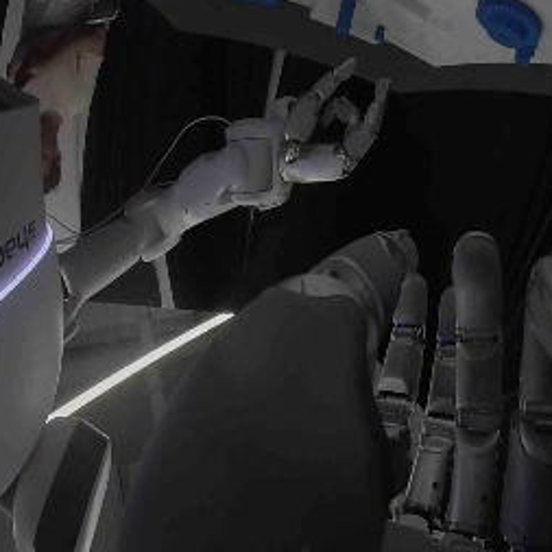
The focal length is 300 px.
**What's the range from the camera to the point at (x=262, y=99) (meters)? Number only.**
1.51

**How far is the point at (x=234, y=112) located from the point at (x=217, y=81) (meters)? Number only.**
0.16

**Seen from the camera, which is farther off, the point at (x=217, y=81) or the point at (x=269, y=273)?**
point at (x=269, y=273)

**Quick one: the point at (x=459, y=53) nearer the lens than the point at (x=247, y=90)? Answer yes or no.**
yes

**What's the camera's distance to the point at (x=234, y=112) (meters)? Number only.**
1.52

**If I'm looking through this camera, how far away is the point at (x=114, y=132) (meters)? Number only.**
1.46

